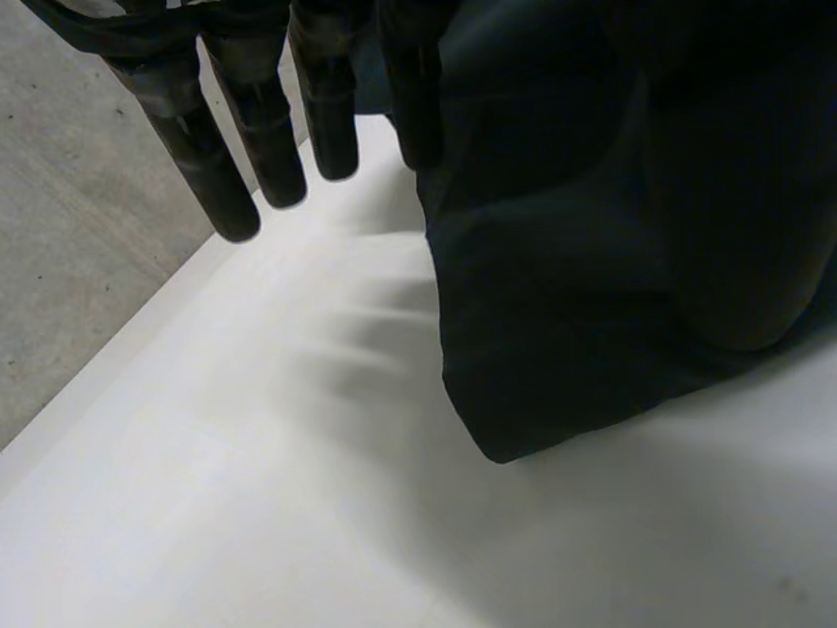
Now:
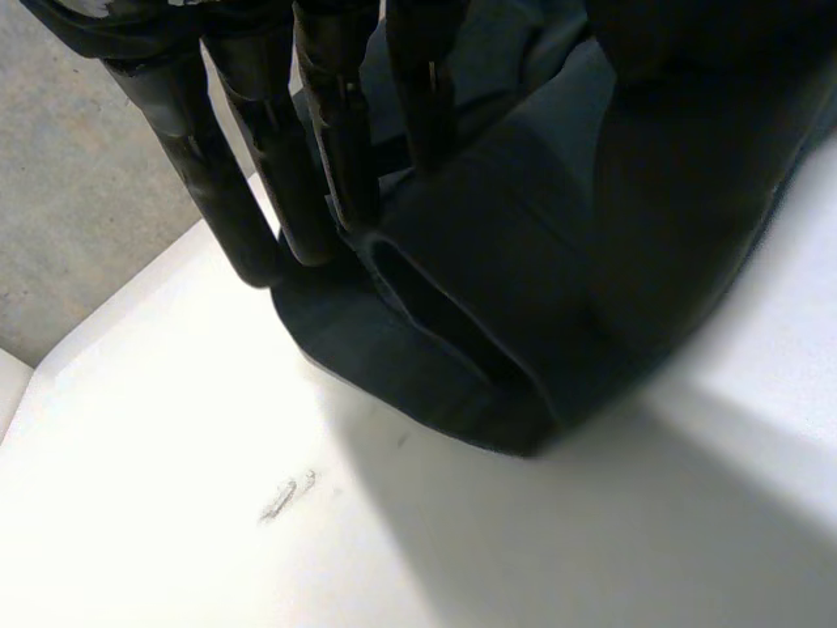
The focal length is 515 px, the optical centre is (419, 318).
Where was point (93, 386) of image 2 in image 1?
out of view
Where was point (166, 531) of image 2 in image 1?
out of view
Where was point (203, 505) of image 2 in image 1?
out of view
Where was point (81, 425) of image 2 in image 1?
out of view
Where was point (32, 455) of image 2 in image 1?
out of view
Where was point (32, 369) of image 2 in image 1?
out of view
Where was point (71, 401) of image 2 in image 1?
out of view
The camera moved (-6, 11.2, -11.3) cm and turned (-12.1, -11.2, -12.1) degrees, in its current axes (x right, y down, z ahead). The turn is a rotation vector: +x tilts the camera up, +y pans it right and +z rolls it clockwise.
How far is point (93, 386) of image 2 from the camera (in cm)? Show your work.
In image 1: out of view, so can't triangulate
Depth ≈ 42.9 cm
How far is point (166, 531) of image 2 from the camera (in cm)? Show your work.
In image 1: out of view, so can't triangulate
Depth ≈ 22.1 cm
